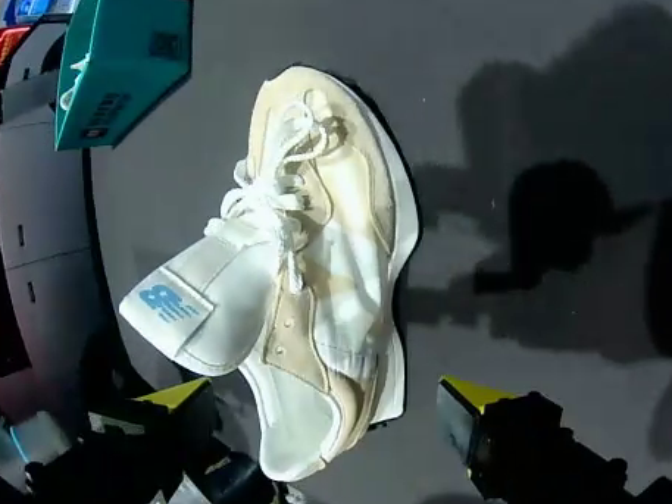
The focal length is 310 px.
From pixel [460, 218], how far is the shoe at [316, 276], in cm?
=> 10.2
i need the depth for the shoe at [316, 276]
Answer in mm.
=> 166
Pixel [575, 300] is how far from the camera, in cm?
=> 15.4
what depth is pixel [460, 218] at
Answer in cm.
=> 19.2
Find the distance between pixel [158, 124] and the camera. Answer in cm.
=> 39.0
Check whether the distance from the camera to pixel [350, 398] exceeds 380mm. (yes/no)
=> no
